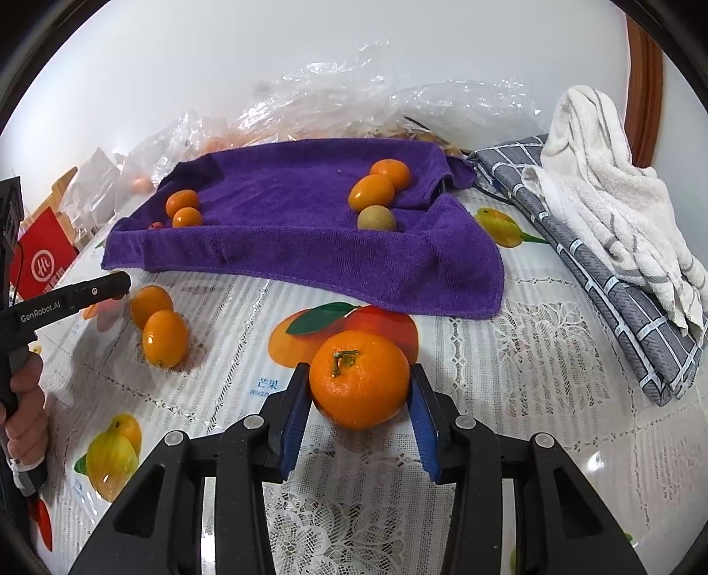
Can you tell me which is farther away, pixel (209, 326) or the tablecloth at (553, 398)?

pixel (209, 326)

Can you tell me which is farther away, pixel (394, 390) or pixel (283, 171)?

pixel (283, 171)

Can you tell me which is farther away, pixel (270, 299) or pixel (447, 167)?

pixel (447, 167)

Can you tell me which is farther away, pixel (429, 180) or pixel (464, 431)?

pixel (429, 180)

